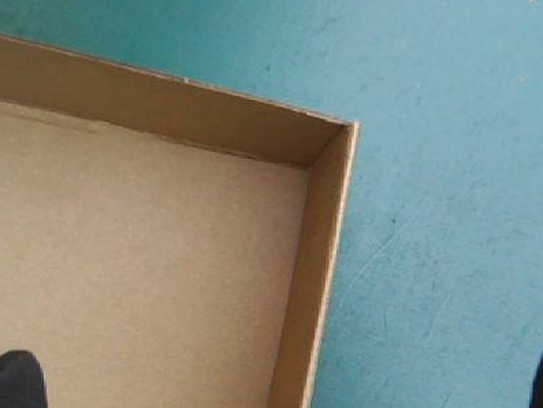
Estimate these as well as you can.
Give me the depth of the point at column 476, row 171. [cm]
Around 36.6 cm.

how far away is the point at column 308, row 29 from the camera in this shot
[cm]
Around 38.7 cm.

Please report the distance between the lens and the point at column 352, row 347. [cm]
Around 34.4 cm.

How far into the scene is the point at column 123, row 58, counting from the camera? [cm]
Around 38.2 cm.

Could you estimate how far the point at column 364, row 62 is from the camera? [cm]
Around 38.2 cm.

